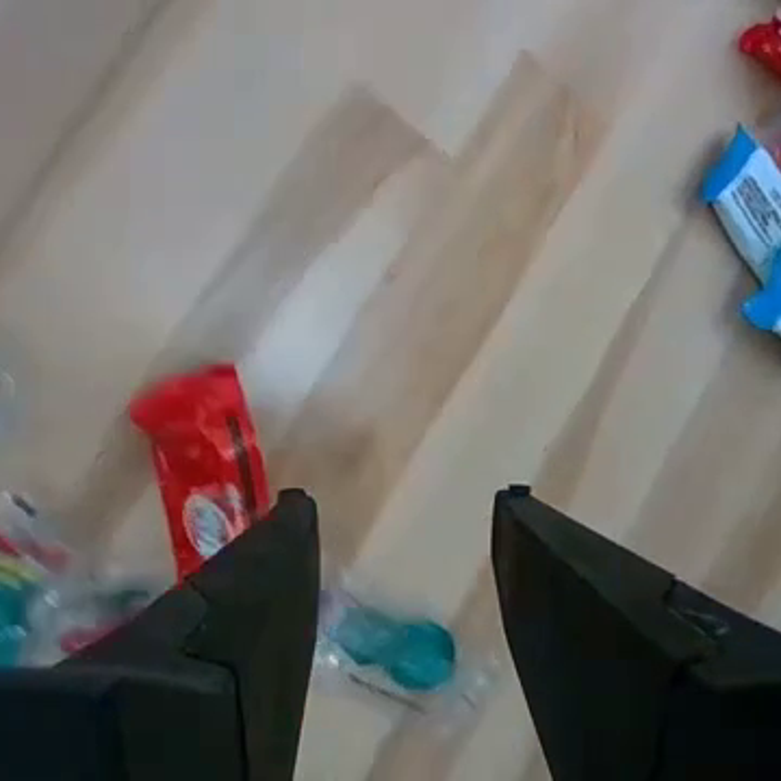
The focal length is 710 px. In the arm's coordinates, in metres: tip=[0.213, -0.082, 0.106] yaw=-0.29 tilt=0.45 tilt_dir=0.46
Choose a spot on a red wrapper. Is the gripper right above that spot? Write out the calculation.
Red wrapper: pixel (191, 415)
Spot straight below the gripper: (268, 447)
Error right in the picture: about -0.022 m
Error up in the picture: about 0.009 m
Picture right, in the arm's axes = (cos(yaw), sin(yaw)) = (cos(-0.29), sin(-0.29)) = (0.958, -0.286)
Picture up, in the arm's axes = (-sin(yaw), cos(yaw)) = (0.286, 0.958)
Move = error right * picture right + error up * picture up = -0.022 * (0.958, -0.286) + 0.009 * (0.286, 0.958) = (-0.019, 0.015) m
Target = tip + move = (0.213, -0.082) + (-0.019, 0.015) = (0.194, -0.067) m
Length of the move = sqrt((-0.019)^2 + 0.015^2) = 0.024 m
Lined up (within 0.02 m)? 0.024 >= 0.02, so no
